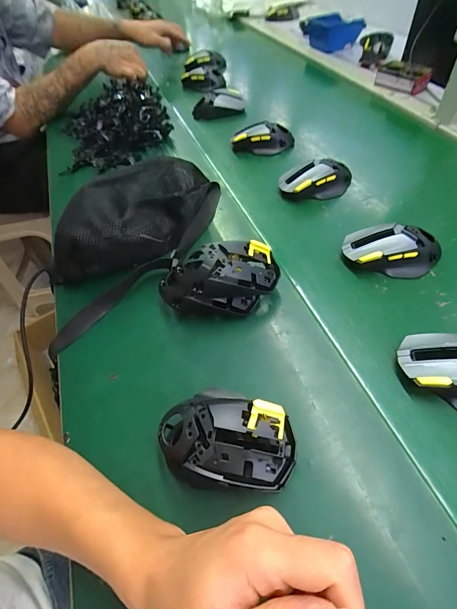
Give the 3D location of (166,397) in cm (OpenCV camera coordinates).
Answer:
(-6.5, 9.8, 34.7)

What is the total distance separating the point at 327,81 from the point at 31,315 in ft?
4.372

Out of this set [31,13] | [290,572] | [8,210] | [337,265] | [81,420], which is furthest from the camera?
[8,210]

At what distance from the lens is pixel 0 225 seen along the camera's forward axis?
40.00 inches

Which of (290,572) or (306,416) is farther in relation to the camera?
(306,416)

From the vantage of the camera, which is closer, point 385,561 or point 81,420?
point 385,561

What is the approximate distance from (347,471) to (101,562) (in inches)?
7.81

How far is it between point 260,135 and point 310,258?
0.282 metres

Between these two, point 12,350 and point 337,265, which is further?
point 12,350

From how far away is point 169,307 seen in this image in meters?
0.406

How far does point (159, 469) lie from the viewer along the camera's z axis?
0.300 m

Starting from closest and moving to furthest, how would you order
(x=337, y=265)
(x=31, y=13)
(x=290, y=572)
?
(x=290, y=572) < (x=337, y=265) < (x=31, y=13)

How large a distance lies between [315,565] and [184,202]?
1.362 feet

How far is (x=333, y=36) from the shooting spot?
83.1cm

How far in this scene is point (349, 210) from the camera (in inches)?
19.14

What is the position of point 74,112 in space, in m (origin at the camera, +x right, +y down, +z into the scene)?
(-0.364, -0.454, 0.771)

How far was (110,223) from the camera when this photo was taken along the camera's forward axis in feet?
1.364

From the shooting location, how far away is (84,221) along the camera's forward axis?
16.37 inches

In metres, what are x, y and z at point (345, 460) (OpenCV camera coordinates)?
(0.102, 0.137, 0.285)

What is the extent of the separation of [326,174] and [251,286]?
25.2 cm

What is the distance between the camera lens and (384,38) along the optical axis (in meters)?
0.763

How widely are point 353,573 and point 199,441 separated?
143 millimetres

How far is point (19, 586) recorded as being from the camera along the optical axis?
341mm
